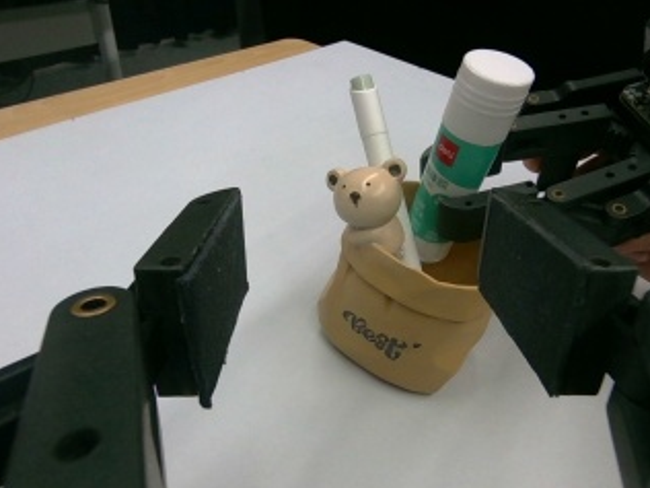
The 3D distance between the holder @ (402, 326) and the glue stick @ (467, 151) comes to 7.7 centimetres.
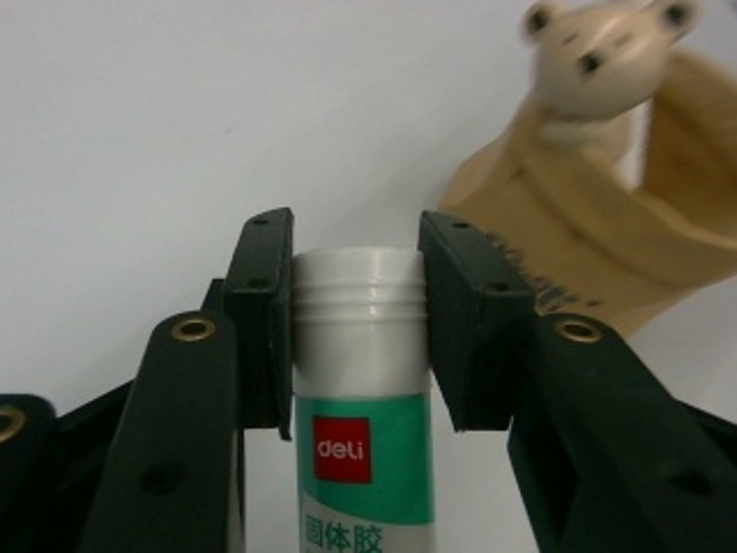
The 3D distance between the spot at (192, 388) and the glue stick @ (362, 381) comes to 3.4 centimetres.
